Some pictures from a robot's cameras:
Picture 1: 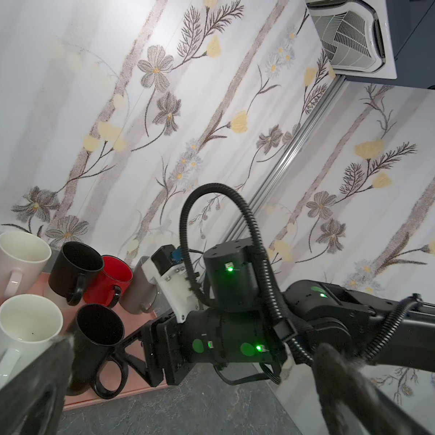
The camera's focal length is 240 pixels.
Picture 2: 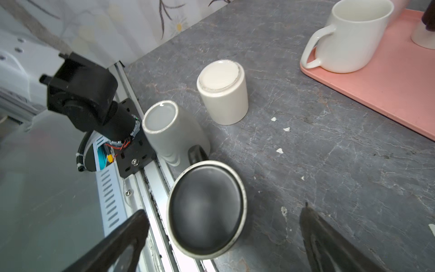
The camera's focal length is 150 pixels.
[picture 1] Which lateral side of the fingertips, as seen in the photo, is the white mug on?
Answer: left
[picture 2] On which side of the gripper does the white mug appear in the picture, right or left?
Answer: right
